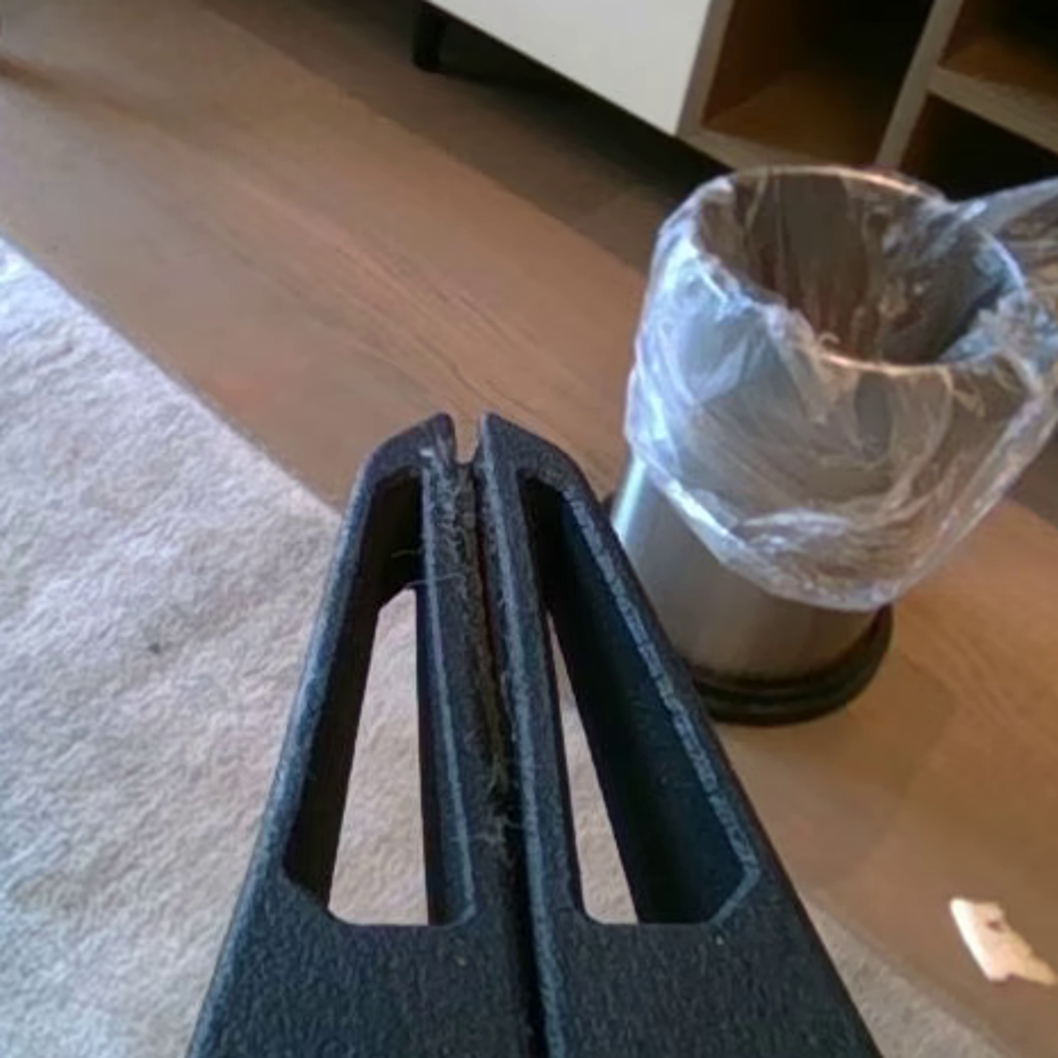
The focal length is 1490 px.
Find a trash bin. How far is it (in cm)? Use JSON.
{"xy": [877, 317], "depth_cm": 92.4}
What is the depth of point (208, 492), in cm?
111.2
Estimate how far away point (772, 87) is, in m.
1.295
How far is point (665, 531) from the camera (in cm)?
96.7
